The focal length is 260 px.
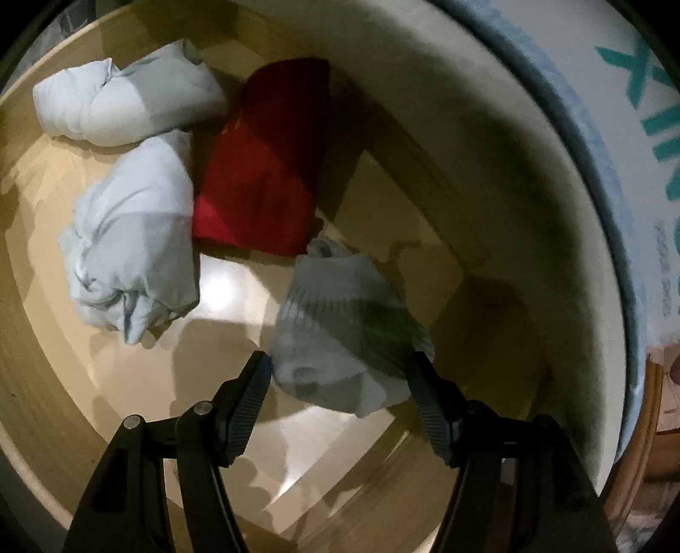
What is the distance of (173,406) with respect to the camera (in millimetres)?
101

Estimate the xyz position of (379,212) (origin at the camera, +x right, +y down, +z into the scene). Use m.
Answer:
(0.027, -0.049, 0.161)

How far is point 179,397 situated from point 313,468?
3.18 inches

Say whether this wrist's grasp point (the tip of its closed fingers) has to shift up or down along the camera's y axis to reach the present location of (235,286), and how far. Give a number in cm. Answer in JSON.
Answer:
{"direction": "up", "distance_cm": 3.7}

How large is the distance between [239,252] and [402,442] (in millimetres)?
148

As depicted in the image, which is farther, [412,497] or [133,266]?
[412,497]

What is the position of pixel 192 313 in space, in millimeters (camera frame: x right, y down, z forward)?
(-70, 12, 113)

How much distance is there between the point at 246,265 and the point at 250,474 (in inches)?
4.38

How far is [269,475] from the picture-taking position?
0.111 m

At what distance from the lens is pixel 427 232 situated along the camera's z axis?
0.569ft

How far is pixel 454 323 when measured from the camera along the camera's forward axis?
0.173 m

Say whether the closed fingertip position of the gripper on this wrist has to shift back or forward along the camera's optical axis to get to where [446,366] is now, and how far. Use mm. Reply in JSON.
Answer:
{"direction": "forward", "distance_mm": 36}

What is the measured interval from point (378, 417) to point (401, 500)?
0.059 meters

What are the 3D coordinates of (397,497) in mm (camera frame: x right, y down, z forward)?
(37, 127, 118)

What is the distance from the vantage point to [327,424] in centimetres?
12.8

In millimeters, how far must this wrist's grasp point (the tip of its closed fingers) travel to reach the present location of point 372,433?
53

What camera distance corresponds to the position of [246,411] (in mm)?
80

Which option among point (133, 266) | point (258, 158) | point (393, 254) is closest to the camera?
point (133, 266)

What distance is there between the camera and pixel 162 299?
89 mm

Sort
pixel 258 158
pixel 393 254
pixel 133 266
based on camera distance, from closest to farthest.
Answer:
pixel 133 266
pixel 258 158
pixel 393 254

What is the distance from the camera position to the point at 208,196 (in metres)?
0.103

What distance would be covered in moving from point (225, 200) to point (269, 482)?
0.145 metres

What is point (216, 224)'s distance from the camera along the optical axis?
0.105 meters

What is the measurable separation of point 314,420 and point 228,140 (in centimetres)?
14.9

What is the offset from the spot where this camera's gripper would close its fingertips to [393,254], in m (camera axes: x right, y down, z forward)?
(0.034, -0.058, 0.031)

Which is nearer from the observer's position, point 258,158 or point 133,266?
point 133,266

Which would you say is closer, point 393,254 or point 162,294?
point 162,294
